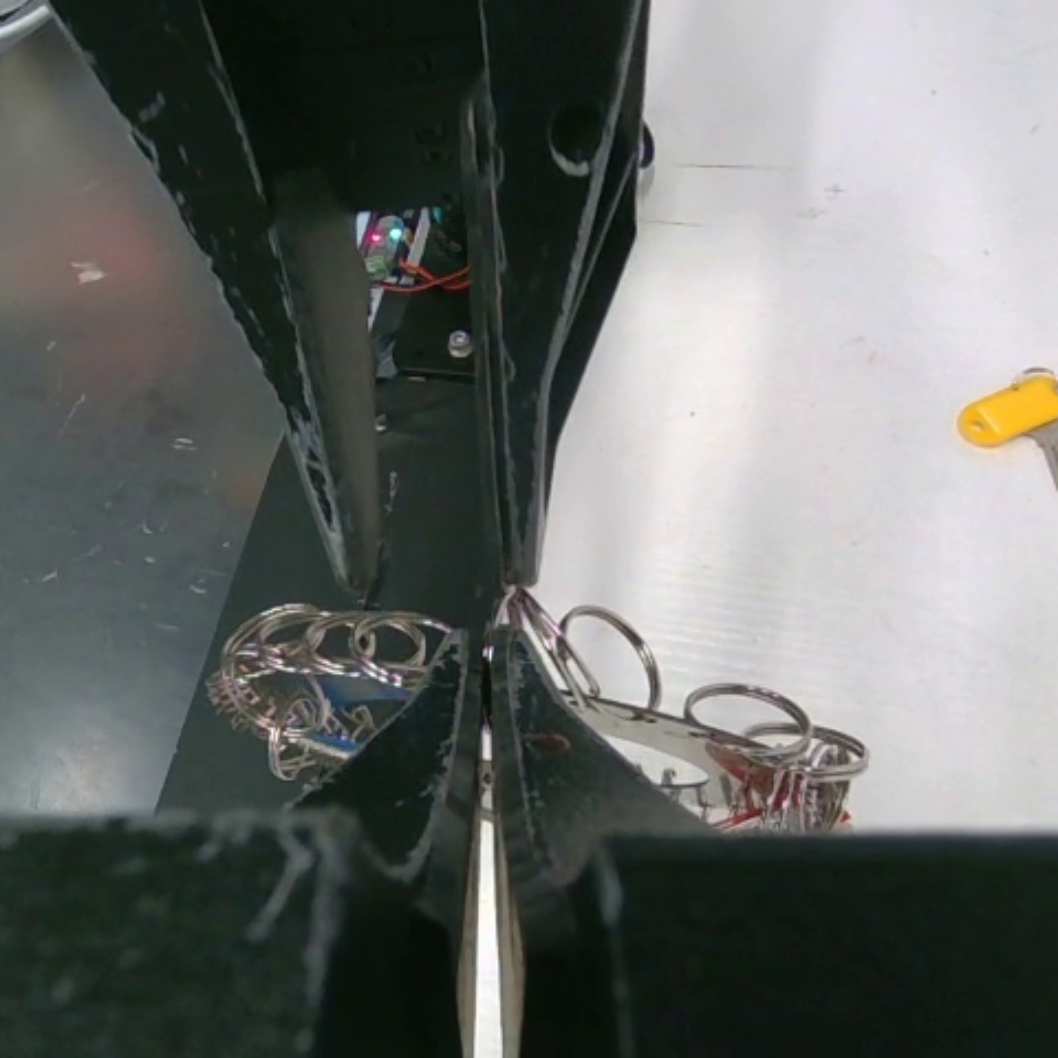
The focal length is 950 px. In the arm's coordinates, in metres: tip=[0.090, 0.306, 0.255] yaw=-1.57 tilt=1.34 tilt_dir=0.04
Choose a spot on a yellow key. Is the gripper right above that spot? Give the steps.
Yellow key: at (1019, 408)
Spot straight below the gripper: (590, 859)
Gap right in the image ≈ 0.193 m
Gap up in the image ≈ 0.179 m
Image right, in the arm's axes = (cos(yaw), sin(yaw)) = (cos(-1.57), sin(-1.57)) = (0.001, -1.000)
Image up, in the arm's axes = (-sin(yaw), cos(yaw)) = (1.000, 0.001)
Move = gap right * image right + gap up * image up = 0.193 * (0.001, -1.000) + 0.179 * (1.000, 0.001) = (0.179, -0.193) m
Goal = tip + move = (0.090, 0.306) + (0.179, -0.193) = (0.269, 0.113) m
Length of the move = sqrt(0.179^2 + (-0.193)^2) = 0.263 m
Lined up (within 0.02 m)? 0.263 >= 0.02, so no
